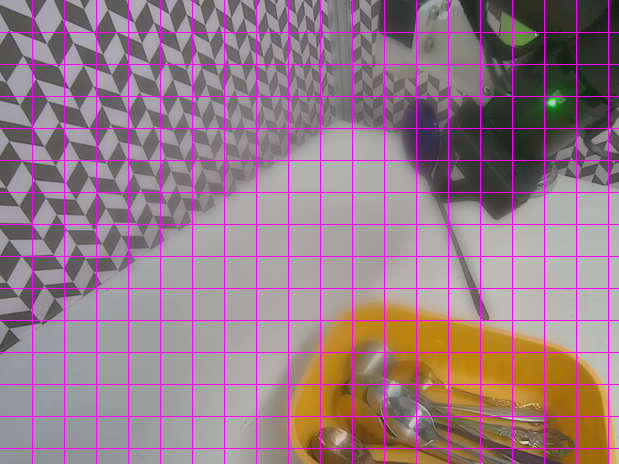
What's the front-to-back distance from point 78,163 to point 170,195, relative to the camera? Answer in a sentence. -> Point 170,195 is farther from the camera than point 78,163 by 10.0 centimeters.
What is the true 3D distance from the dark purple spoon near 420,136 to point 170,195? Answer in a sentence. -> The Euclidean distance from the dark purple spoon near 420,136 to point 170,195 measures 41.8 centimeters.
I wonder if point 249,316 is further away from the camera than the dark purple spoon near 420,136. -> yes
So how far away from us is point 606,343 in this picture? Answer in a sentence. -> The estimated depth of point 606,343 from the camera is 36.9 centimeters.
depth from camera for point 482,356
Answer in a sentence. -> The estimated depth of point 482,356 from the camera is 34.4 centimeters.
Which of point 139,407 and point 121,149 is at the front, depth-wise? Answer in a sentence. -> From the camera's viewpoint, the closer of point 139,407 and point 121,149 is point 139,407.
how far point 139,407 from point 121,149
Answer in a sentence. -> Measured point to point, point 139,407 and point 121,149 are 30.3 centimeters apart.
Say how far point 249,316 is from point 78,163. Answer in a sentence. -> The straight-line distance between point 249,316 and point 78,163 is 26.0 centimeters.
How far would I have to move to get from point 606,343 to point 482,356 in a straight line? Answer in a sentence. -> As the crow flies, point 606,343 to point 482,356 is 15.7 centimeters.
